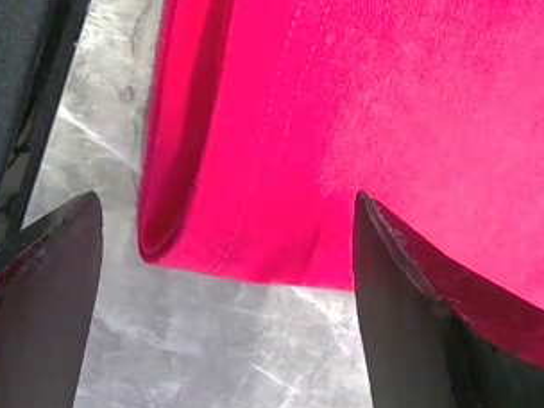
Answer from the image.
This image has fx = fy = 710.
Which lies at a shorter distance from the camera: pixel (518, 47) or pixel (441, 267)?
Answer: pixel (441, 267)
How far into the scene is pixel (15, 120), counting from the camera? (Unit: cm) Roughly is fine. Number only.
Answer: 15
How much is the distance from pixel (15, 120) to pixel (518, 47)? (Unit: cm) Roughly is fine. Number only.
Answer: 12
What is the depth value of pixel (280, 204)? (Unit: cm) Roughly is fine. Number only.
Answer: 17
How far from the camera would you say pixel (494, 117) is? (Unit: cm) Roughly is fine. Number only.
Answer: 18
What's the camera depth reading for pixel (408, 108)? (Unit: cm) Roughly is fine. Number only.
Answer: 17
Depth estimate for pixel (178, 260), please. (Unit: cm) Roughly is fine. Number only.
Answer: 17
